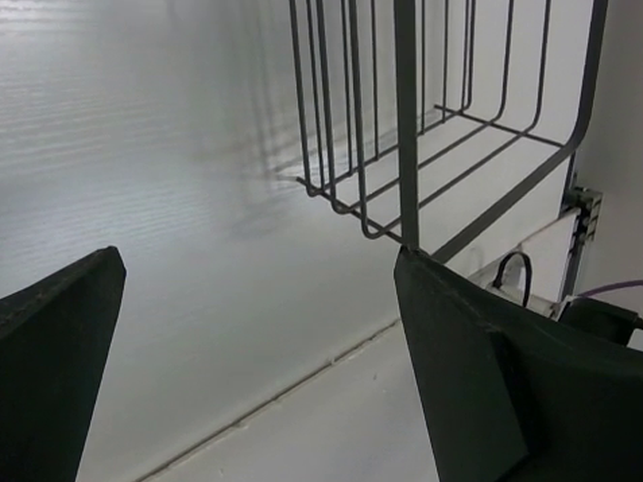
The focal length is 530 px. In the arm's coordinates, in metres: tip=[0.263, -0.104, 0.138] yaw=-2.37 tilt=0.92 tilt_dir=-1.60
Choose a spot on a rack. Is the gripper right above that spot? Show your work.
Rack: pixel (429, 86)
Spot straight below the gripper: (63, 178)
Error right in the picture: about 0.306 m
Error up in the picture: about 0.023 m
Picture right, in the arm's axes = (cos(yaw), sin(yaw)) = (cos(-2.37), sin(-2.37)) = (-0.717, -0.697)
Picture up, in the arm's axes = (-sin(yaw), cos(yaw)) = (0.697, -0.717)
Move = error right * picture right + error up * picture up = 0.306 * (-0.717, -0.697) + 0.023 * (0.697, -0.717) = (-0.203, -0.230) m
Target = tip + move = (0.263, -0.104) + (-0.203, -0.230) = (0.060, -0.334) m
Distance to move = sqrt((-0.203)^2 + (-0.230)^2) = 0.307 m
Lined up (within 0.02 m)? 0.307 >= 0.02, so no
